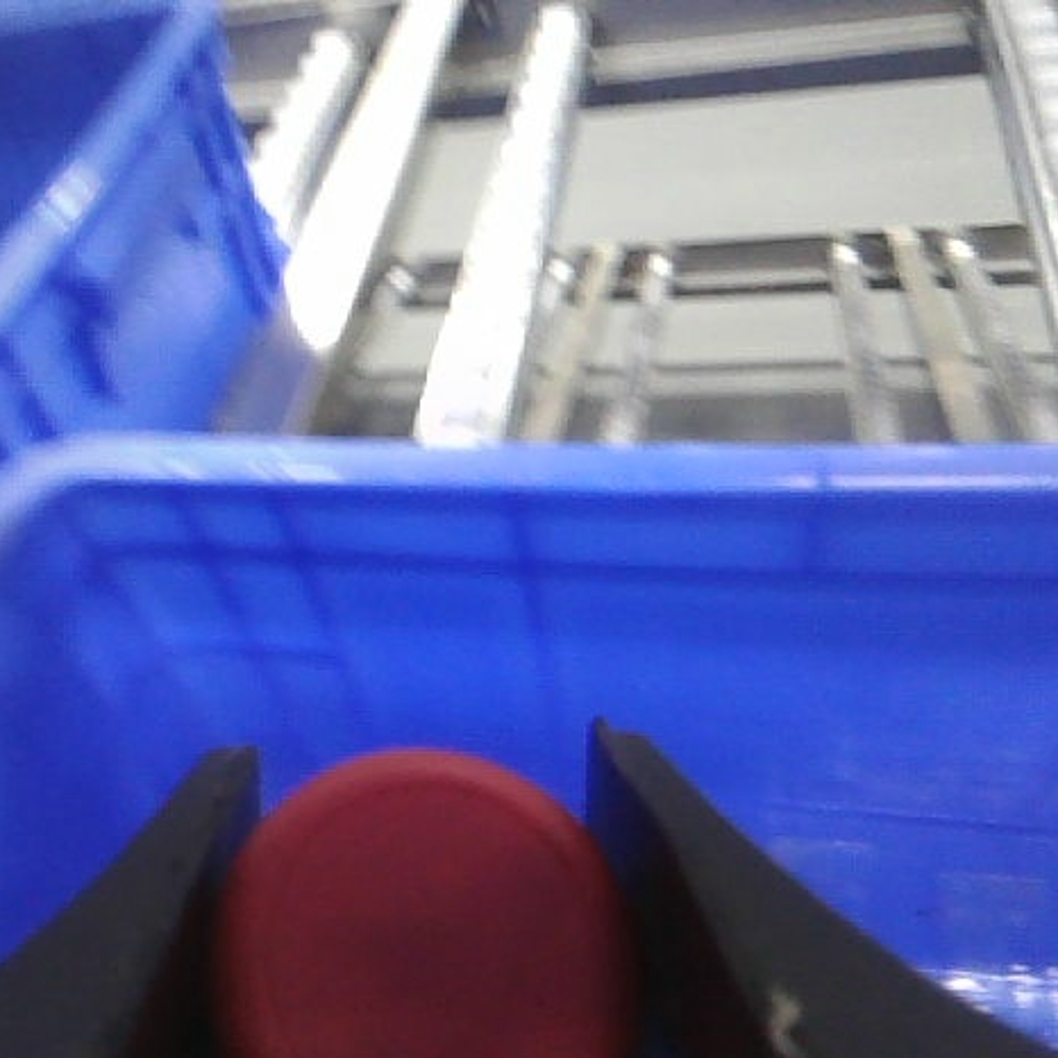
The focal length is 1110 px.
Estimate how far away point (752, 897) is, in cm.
8.1
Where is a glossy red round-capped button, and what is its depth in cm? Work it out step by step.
Pixel: (425, 925)
Edges: (221, 919), (627, 919)
Apparent size = 627 − 221 = 406 px
Real size ≈ 3.4 cm
Distance from the camera = focal length × real size / apparent size = 1110 × 3.4 / 406 = 9.3 cm
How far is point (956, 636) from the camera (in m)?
0.282
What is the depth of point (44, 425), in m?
0.414
